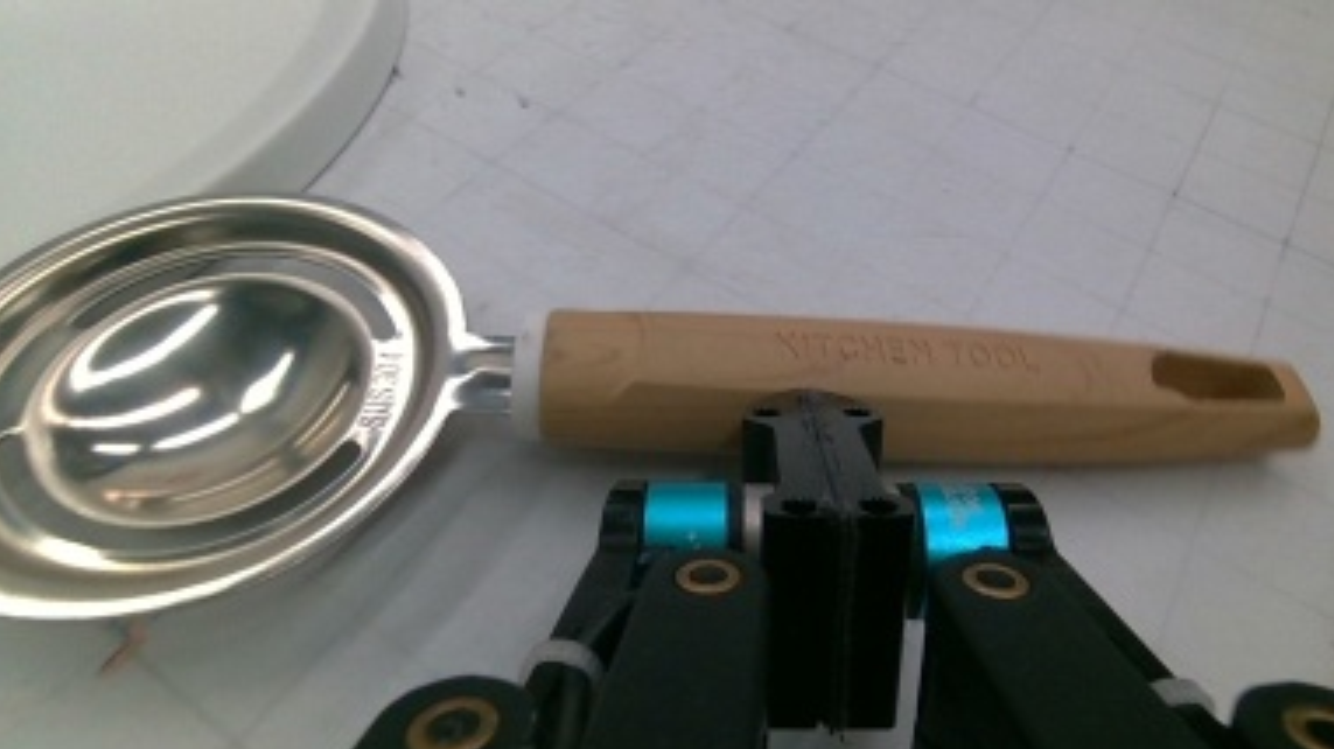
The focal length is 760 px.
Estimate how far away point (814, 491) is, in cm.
7.6
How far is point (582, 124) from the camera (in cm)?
16.1
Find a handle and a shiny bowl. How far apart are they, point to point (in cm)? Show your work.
Handle: pixel (919, 390), depth ≈ 10.9 cm
Shiny bowl: pixel (204, 421), depth ≈ 10.9 cm
Gap across the image ≈ 10.3 cm
Depth gap = 10.9 - 10.9 = 0.0 cm
Straight-line distance = √(gap across the image² + depth gap²) = √(10.3² + 0.0²) = 10.3 cm
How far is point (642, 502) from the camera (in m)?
0.080
